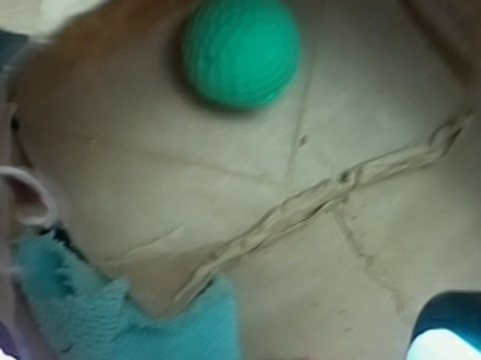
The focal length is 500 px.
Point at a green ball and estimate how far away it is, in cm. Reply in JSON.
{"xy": [242, 33], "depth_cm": 16.4}
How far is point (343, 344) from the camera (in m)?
0.193
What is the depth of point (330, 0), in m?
0.202
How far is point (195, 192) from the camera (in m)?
0.192
